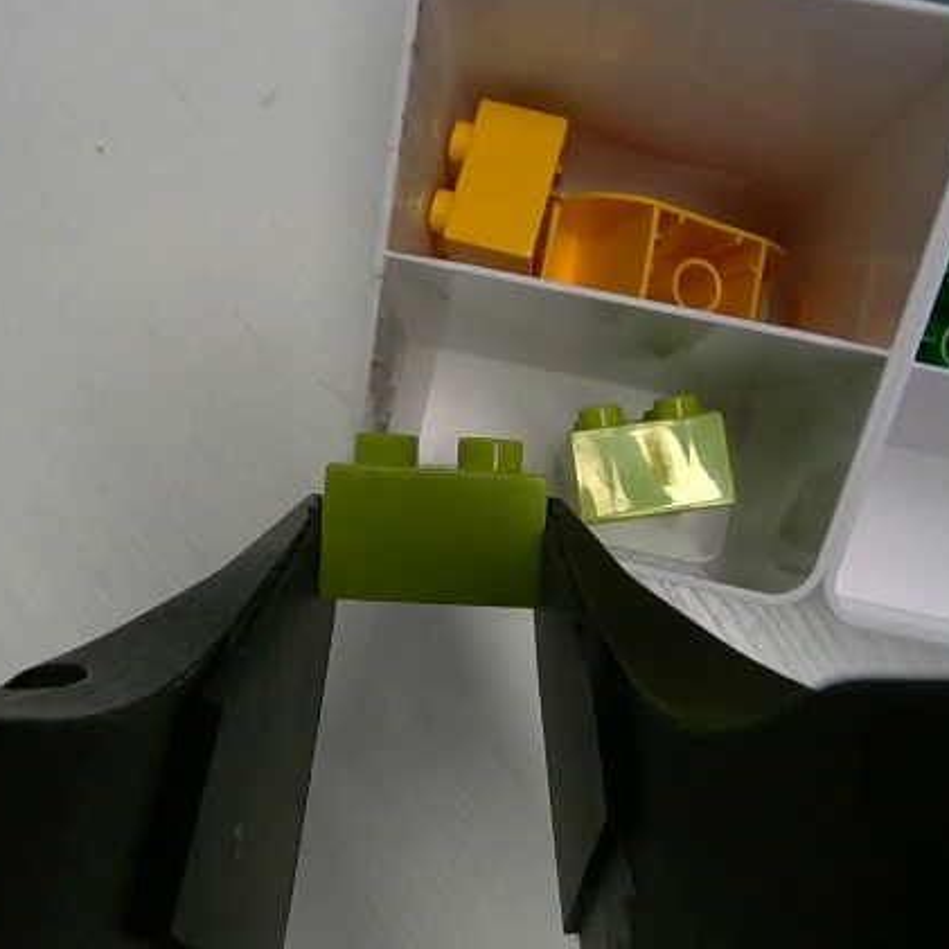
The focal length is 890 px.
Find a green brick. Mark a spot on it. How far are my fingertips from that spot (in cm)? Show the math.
Where the fingertips would meet: at (436, 519), depth ≈ 14.9 cm
Green brick: at (415, 533), depth ≈ 12.4 cm
Forward = object depth - fingertip depth = 12.4 - 14.9 = -2.5 cm
Right of the fingertips ≈ -0.2 cm
Down from the fingertips ≈ -0.1 cm
Total distance = √(forward² + right² + down²) = √((-2.5)² + (-0.2)² + (-0.1)²) = 2.5 cm
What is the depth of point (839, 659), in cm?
24.0
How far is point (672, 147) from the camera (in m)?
0.20
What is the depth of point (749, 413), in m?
0.19
